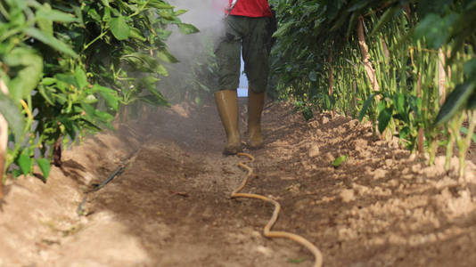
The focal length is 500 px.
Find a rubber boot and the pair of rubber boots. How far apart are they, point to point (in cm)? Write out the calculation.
Rubber boot: pixel (229, 119), depth ≈ 298.9 cm
Pair of rubber boots: pixel (232, 119), depth ≈ 299.5 cm
Offset in the image plane ≈ 1.6 cm
Depth offset = 299.5 − 298.9 = 0.6 cm
Straight-line distance = √(offset in the image plane² + depth offset²) = √(1.6² + 0.6²) = 1.7 cm
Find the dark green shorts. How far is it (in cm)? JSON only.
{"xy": [250, 52], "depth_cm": 309.0}
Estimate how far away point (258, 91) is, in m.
3.186
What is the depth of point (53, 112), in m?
1.803
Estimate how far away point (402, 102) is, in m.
1.809
